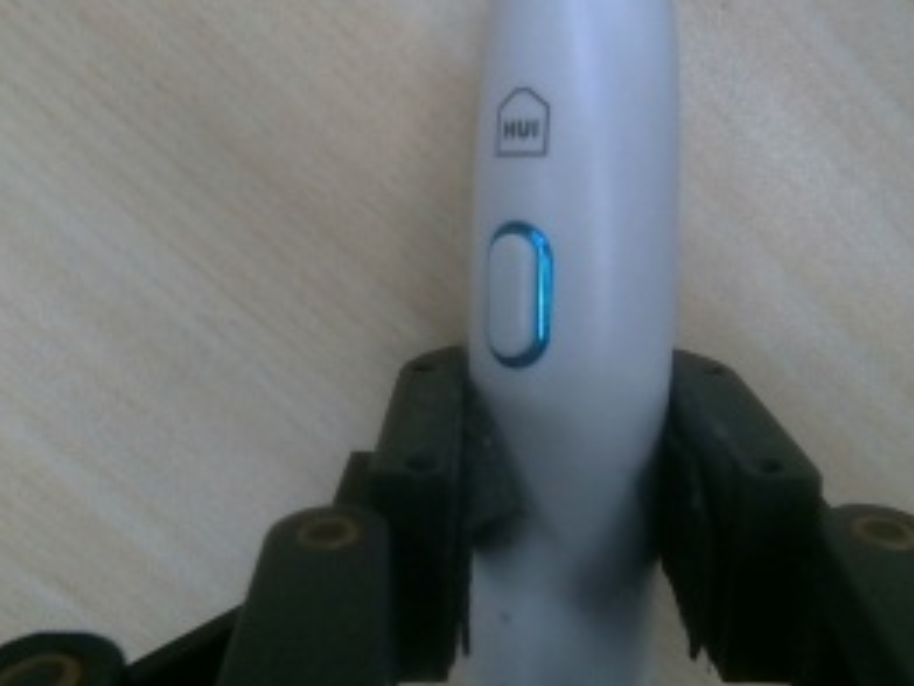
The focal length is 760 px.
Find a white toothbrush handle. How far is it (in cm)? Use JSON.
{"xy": [572, 288], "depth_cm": 8.1}
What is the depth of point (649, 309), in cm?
8.4
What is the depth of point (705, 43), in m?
0.102
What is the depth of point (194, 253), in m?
0.109
